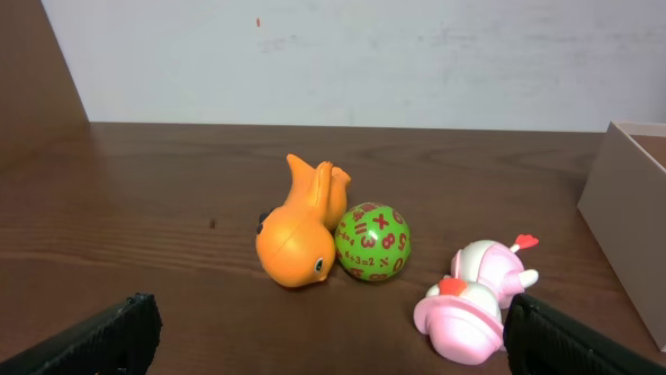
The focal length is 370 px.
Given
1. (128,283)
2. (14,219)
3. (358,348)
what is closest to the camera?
(358,348)

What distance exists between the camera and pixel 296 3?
21.41 inches

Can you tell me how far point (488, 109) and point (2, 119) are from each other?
755mm

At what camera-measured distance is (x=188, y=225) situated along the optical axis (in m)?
0.41

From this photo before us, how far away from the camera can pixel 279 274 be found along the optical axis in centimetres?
29.7

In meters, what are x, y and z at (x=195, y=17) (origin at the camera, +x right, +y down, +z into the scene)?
(-0.221, -0.272, 0.575)

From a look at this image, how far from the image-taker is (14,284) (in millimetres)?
335

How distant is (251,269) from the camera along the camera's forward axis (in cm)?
34.6

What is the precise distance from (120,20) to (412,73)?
19.25 inches

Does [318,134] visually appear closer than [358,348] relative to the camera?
No

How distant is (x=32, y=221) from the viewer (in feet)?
1.38

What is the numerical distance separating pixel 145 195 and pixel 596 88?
66.2 cm

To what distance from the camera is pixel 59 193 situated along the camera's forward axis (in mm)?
473

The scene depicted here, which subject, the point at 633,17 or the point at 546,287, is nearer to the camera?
the point at 546,287

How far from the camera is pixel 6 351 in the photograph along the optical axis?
275 mm

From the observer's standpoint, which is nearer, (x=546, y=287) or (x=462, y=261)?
(x=462, y=261)

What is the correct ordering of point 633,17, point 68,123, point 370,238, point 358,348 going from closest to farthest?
point 358,348
point 370,238
point 633,17
point 68,123

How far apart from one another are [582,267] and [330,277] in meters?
0.23

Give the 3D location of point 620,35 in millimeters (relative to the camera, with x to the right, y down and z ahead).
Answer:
(399, -211, 507)

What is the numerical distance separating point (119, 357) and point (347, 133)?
1.793ft

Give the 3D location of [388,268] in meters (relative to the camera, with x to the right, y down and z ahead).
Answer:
(0.046, 0.067, 0.303)

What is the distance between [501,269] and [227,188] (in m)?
0.34

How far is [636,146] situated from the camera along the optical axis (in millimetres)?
307
